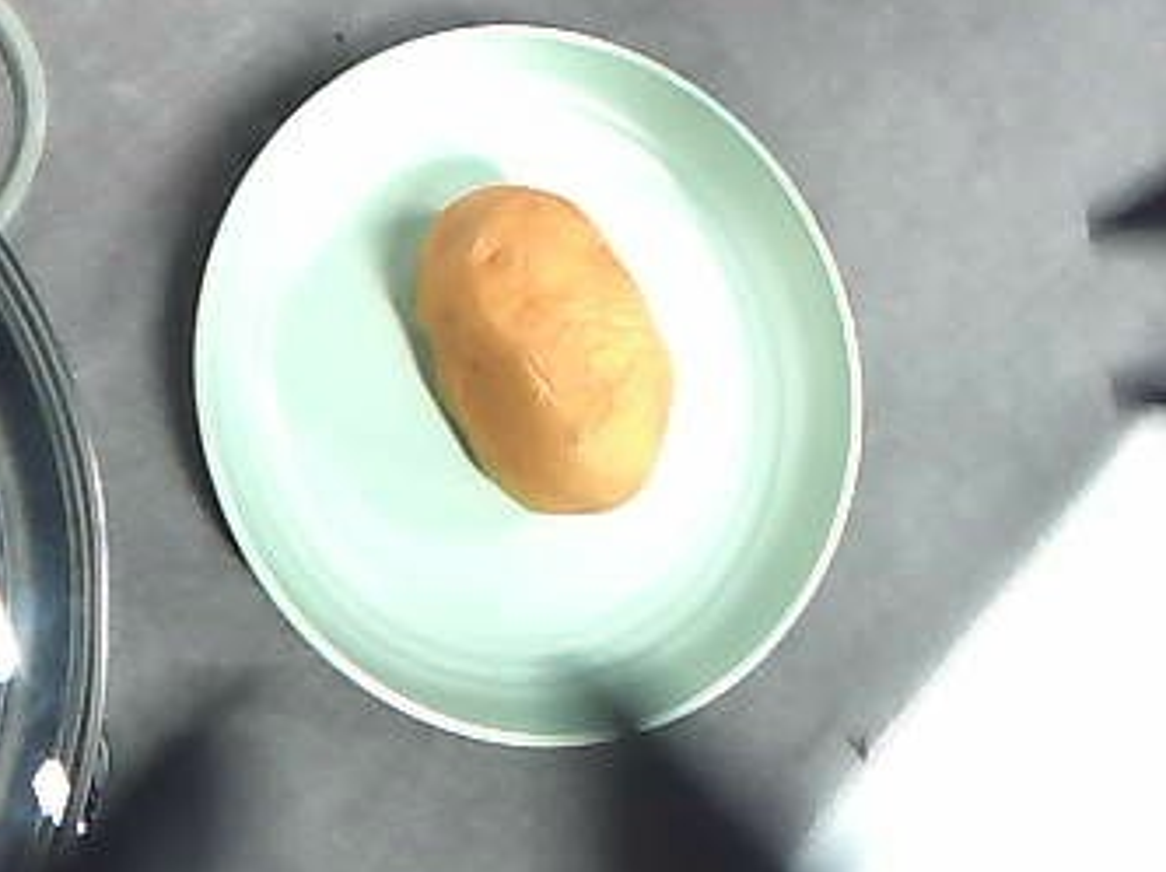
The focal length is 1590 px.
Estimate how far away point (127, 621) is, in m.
0.42
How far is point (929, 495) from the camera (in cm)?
50.8
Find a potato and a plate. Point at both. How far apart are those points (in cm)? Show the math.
Potato: pixel (547, 348), depth ≈ 41.5 cm
Plate: pixel (323, 499), depth ≈ 44.1 cm
Difference across the image ≈ 7.4 cm
Depth difference = 44.1 − 41.5 = 2.6 cm
Total distance = √(difference across the image² + depth difference²) = √(7.4² + 2.6²) = 7.8 cm
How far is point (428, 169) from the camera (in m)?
0.47
